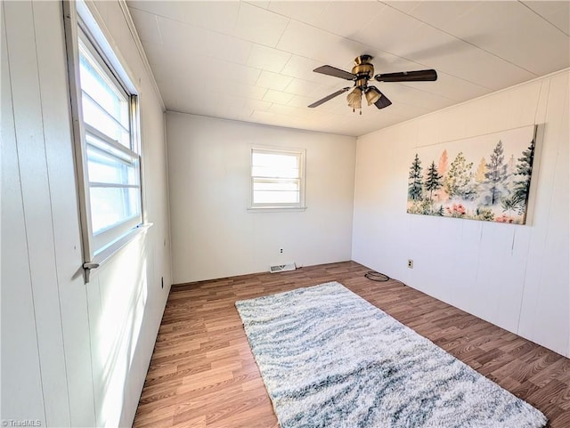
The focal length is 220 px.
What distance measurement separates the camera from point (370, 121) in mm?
3281

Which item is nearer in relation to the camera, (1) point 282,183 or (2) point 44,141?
(2) point 44,141

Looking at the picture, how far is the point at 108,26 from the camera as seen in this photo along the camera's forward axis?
3.53ft

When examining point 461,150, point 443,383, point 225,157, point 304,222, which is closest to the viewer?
point 443,383

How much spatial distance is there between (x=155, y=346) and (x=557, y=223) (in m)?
3.75

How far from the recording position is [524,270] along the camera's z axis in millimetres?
2129

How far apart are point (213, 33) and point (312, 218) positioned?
3.06 meters

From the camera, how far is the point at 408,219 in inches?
129

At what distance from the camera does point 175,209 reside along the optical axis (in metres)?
3.21

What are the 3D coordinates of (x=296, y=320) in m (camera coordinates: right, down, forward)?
(0.12, 1.16, 2.36)

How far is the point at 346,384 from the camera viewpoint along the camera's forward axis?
5.16 feet

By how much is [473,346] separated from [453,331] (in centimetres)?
22

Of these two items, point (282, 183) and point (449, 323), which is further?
point (282, 183)

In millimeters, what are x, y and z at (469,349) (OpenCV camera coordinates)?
(1682, 1232, 1979)

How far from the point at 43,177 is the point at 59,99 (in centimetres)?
28

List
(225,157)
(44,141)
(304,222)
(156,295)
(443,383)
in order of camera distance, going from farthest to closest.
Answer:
(304,222) → (225,157) → (156,295) → (443,383) → (44,141)

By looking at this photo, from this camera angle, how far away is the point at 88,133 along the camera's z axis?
2.95ft

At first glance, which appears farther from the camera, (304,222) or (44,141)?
(304,222)

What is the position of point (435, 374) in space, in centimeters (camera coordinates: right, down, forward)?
(116, 123, 167)

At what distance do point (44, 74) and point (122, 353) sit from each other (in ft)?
4.25

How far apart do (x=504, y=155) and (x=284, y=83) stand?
92.9 inches

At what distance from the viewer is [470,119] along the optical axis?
250 centimetres

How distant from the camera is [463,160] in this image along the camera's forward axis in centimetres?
256
